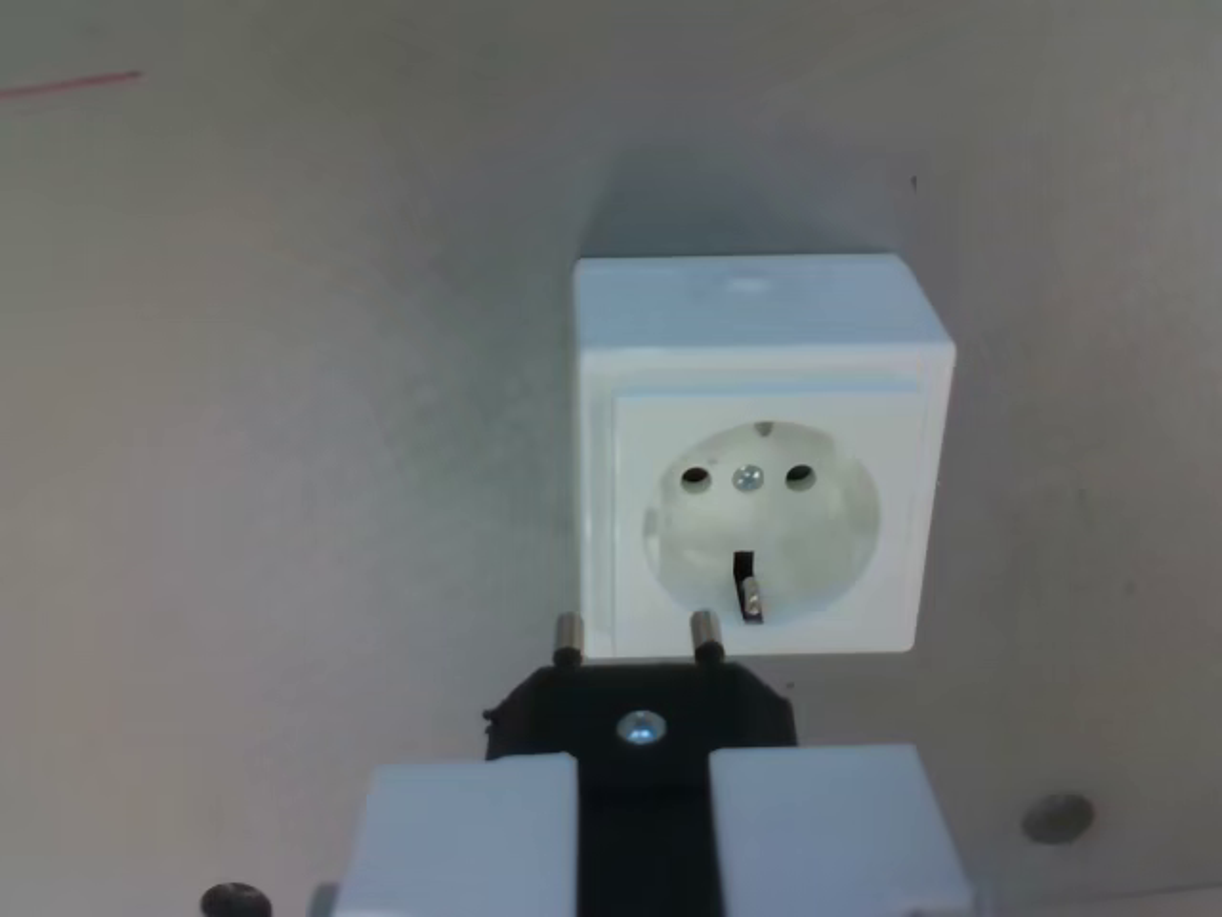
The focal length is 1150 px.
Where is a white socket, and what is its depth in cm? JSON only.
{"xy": [760, 396], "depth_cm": 18.5}
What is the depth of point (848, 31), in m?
0.209
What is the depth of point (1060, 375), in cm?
24.0
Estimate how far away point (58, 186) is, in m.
0.216
